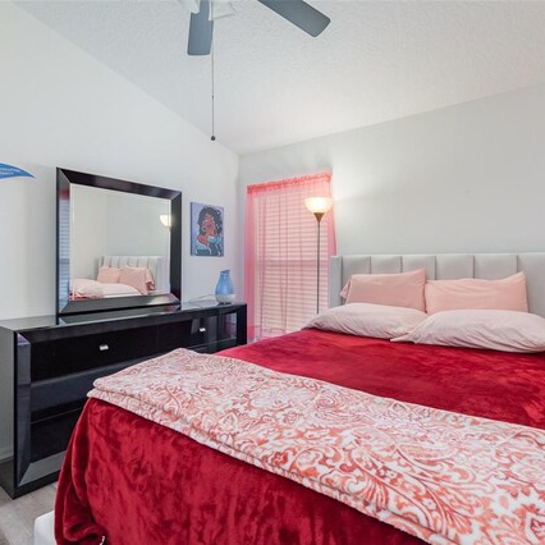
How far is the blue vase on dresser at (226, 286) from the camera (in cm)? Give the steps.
Edge pixels: (223, 269), (225, 303)
Real span ≈ 30.7 cm
Apparent span = √((225 - 223)² + (303 - 269)²) = 34 px
Focal length ≈ 370 px
Depth = focal length × real span / apparent span = 370 × 30.7 / 34 = 334.1 cm
